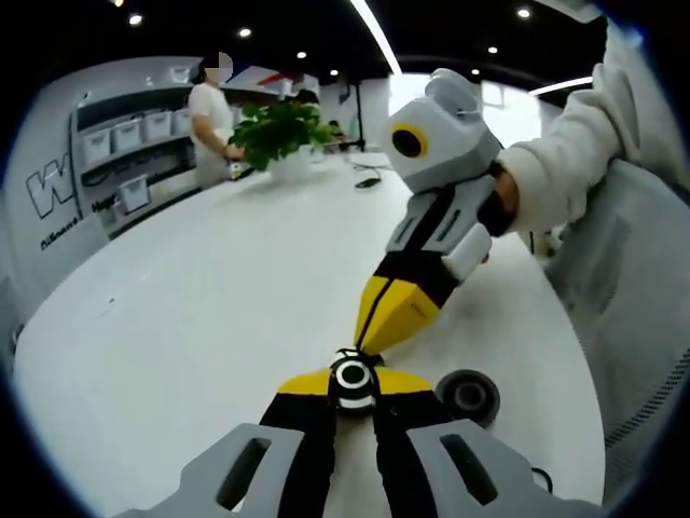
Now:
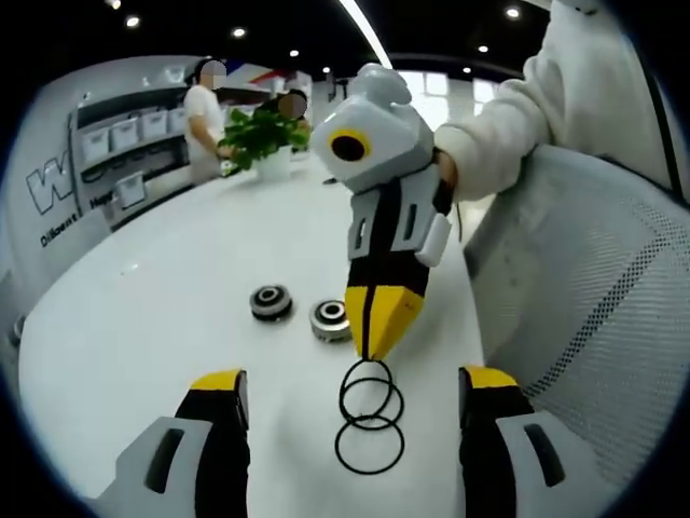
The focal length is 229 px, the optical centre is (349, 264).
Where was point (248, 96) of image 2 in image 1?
[255, 98]
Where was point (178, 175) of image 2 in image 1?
[184, 179]
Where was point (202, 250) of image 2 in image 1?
[214, 275]
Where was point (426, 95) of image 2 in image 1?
hidden
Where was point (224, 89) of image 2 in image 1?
[231, 90]
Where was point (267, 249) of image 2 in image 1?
[313, 278]
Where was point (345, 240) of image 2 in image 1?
hidden
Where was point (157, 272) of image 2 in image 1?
[154, 304]
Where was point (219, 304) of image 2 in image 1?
[256, 378]
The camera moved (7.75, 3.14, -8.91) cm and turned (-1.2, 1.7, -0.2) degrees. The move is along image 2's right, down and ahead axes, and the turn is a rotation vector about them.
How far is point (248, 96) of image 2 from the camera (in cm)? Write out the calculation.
Same point in image 1: (255, 98)
Lens distortion: too large to triangulate
Depth ≈ 235.7 cm
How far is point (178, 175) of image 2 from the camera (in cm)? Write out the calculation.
Same point in image 1: (184, 179)
Lens distortion: too large to triangulate
Depth ≈ 178.0 cm
